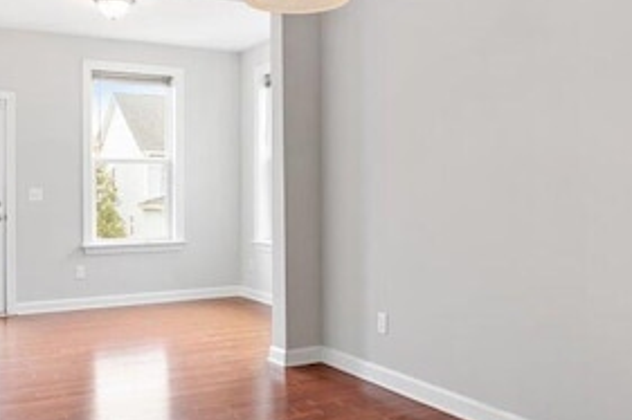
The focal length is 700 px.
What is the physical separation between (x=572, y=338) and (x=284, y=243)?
215 cm

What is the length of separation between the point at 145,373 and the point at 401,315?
1.74 metres

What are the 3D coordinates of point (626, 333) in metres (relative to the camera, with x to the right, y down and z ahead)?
(1.28, 0.51, 2.92)

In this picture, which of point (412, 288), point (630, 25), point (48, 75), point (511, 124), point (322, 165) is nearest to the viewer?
point (630, 25)

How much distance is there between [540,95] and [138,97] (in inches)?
205

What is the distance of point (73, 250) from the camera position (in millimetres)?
7042

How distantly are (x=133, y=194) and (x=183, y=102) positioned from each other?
1142 millimetres

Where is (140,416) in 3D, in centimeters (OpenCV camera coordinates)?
(-94, 111, 375)

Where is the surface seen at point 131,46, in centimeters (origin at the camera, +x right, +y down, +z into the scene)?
(-195, -174, 730)

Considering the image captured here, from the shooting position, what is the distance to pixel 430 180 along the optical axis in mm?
3947

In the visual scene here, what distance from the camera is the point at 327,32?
15.7 feet

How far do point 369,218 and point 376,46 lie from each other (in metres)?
1.09

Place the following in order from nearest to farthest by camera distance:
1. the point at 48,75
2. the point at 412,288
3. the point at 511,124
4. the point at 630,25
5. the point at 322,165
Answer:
the point at 630,25 → the point at 511,124 → the point at 412,288 → the point at 322,165 → the point at 48,75

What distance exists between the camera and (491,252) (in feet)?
11.7

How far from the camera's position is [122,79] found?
7.37m

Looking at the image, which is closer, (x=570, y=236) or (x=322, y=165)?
(x=570, y=236)

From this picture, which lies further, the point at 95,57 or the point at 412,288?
the point at 95,57

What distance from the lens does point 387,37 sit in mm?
4226

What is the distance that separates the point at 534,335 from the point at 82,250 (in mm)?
5070

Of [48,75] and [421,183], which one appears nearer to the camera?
[421,183]

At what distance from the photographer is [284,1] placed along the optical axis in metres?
2.59

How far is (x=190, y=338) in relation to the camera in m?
5.69

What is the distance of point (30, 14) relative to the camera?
20.3ft
